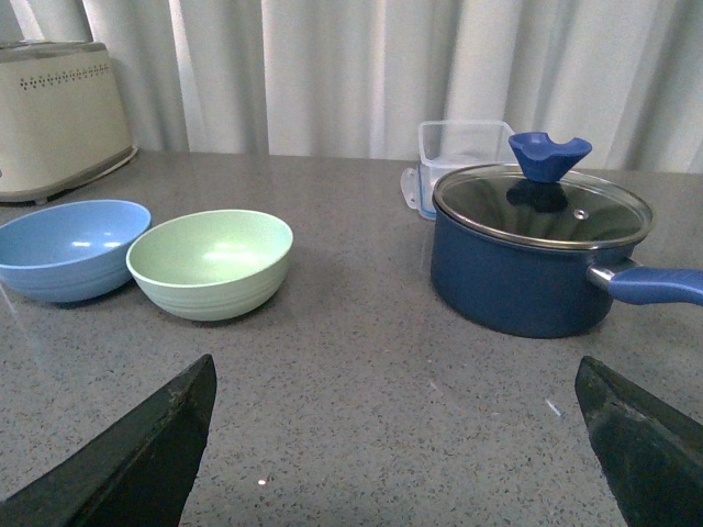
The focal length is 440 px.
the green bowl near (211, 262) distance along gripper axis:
29.4cm
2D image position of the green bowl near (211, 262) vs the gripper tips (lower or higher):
Higher
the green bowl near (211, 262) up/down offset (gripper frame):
Down: 13.8cm
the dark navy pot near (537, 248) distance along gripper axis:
19.2cm
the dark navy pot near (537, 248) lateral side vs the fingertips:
Right
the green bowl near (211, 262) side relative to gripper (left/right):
Left
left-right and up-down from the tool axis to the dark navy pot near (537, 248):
Right: 11.9cm / down: 6.9cm
